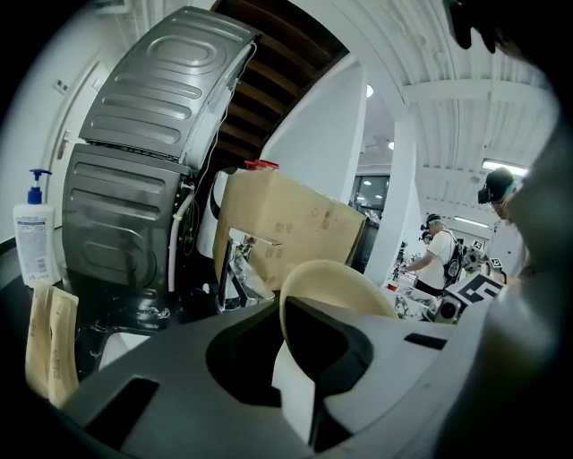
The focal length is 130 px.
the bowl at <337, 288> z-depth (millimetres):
139
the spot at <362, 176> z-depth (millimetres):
4409
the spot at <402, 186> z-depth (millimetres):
1110
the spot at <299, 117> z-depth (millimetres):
1305
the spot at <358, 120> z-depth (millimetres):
722
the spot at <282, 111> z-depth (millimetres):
1243
